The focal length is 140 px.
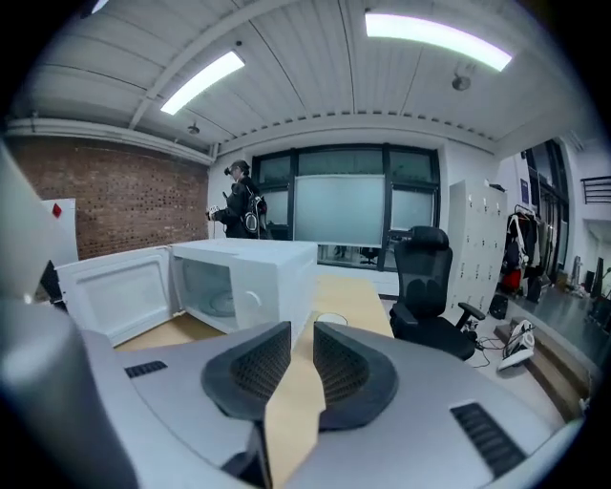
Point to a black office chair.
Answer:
(430, 281)

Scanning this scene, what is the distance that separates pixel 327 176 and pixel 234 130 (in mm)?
2073

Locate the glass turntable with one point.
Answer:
(220, 305)

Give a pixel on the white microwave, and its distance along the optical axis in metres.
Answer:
(255, 275), 0.251 metres

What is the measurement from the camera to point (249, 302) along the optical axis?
0.846ft

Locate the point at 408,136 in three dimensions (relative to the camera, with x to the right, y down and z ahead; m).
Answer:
(1.723, -1.860, 1.716)

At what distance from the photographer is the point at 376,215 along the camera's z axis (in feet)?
7.957

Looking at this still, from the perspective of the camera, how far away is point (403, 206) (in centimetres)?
222.9

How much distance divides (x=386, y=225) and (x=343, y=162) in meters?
1.441

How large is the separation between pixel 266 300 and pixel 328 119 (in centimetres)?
289.1

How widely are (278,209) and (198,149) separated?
2.459 meters

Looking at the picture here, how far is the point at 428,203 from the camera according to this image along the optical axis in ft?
6.769

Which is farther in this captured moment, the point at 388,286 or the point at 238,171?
the point at 388,286

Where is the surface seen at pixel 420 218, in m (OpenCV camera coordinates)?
(2.094, -0.545, 2.154)

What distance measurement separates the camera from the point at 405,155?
2.070 meters

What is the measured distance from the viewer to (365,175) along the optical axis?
237.2 centimetres

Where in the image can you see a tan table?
(348, 298)

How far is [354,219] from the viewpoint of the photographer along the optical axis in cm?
256.1

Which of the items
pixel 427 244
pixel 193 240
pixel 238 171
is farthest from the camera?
pixel 193 240

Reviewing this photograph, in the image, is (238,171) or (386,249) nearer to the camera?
(238,171)

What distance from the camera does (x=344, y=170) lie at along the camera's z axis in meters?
2.513
